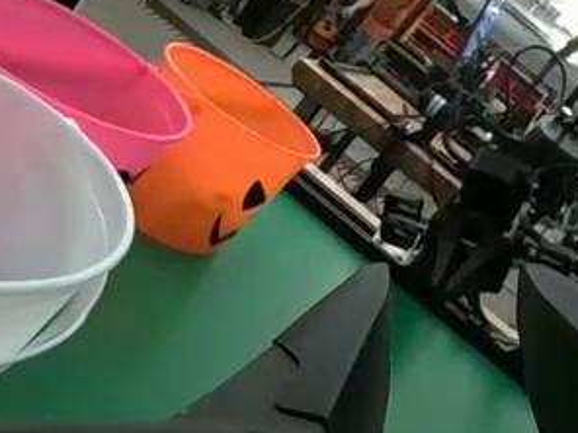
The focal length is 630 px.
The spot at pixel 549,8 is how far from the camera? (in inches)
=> ~179.7 in
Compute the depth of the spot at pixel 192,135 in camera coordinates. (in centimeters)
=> ~48.5 cm
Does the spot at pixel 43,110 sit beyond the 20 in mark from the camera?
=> no
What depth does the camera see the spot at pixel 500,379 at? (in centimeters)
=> ~69.0 cm
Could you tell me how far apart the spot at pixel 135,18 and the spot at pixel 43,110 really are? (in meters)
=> ~4.296 m
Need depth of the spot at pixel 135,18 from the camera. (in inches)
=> ~169.5 in
